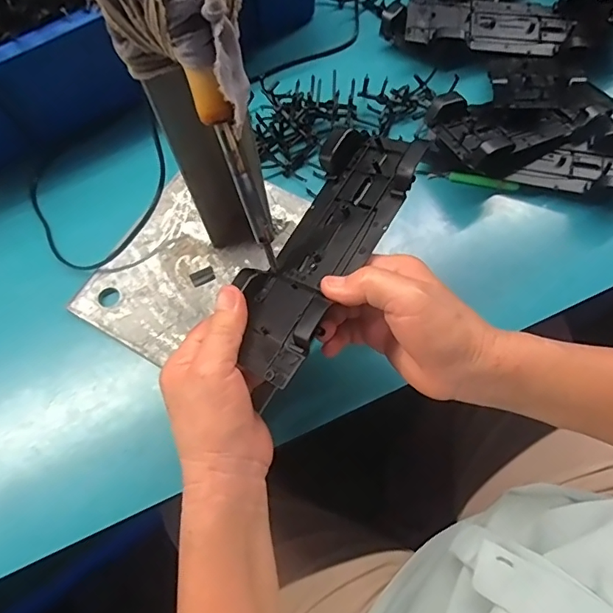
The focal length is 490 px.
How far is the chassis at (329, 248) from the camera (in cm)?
33.0
